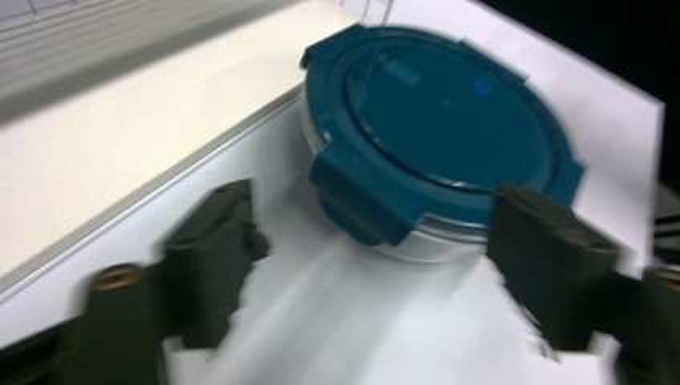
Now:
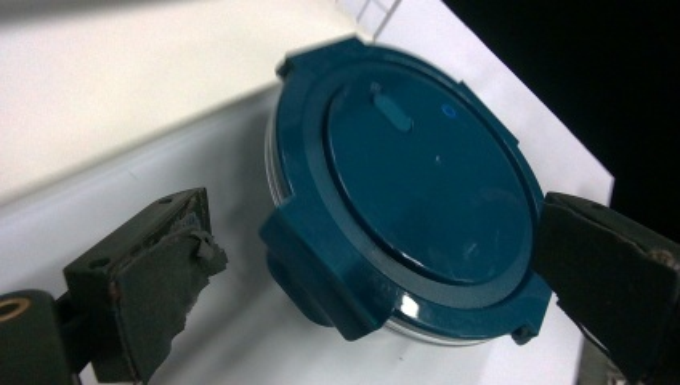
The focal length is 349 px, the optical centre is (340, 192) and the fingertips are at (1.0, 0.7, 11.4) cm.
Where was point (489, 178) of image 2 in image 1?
[499, 111]
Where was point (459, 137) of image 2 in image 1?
[465, 83]
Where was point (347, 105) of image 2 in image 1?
[361, 74]
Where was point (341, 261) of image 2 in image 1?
[374, 183]
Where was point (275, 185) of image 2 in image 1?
[314, 143]
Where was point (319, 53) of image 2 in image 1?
[331, 41]
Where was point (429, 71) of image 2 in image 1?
[427, 37]
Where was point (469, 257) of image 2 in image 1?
[492, 172]
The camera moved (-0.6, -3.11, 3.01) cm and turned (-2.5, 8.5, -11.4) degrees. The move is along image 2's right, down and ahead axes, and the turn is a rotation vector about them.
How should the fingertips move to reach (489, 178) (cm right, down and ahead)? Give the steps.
Match in image 1: (499, 111)
Lens distortion: small
With the camera's turn undone = (499, 111) rotated by (2.5, -8.5, 11.4) degrees = (455, 127)
Parallax in y = 127 - 178 = -51 px
Pixels from centre = 127 - 192 = -65 px
Depth = (focal length × move down - pixels from centre × move ahead) / parallax = (349 × (-3.11) - (-65) × 3.01) / (-51) = (-1085.39 - (-195.65)) / (-51) = -889.74 / (-51) = 17.4 cm
Right of the camera = (x - centre x) × depth / focal length = (489 - 340) × 17.4 / 349 = 7.4 cm
Down from the camera = (y - centre y) × depth / focal length = (178 - 192) × 17.4 / 349 = -0.7 cm
From the fingertips = (right, down, depth) - fingertips = (7.4, -0.7, 17.4) - (1.0, 0.7, 11.4) = (6.4, -1.4, 6.0) cm
Is that point where the fingertips would close? no
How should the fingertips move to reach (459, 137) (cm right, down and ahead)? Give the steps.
Match in image 1: (465, 83)
Lens distortion: small
With the camera's turn undone = (465, 83) rotated by (2.5, -8.5, 11.4) degrees = (430, 93)
Parallax in y = 93 - 137 = -44 px
Pixels from centre = 93 - 192 = -99 px
Depth = (focal length × move down - pixels from centre × move ahead) / parallax = (349 × (-3.11) - (-99) × 3.01) / (-44) = (-1085.39 - (-297.99)) / (-44) = -787.4 / (-44) = 17.9 cm
Right of the camera = (x - centre x) × depth / focal length = (459 - 340) × 17.9 / 349 = 6.1 cm
Down from the camera = (y - centre y) × depth / focal length = (137 - 192) × 17.9 / 349 = -2.8 cm
From the fingertips = (right, down, depth) - fingertips = (6.1, -2.8, 17.9) - (1.0, 0.7, 11.4) = (5.1, -3.5, 6.5) cm
Is that point where the fingertips would close? no
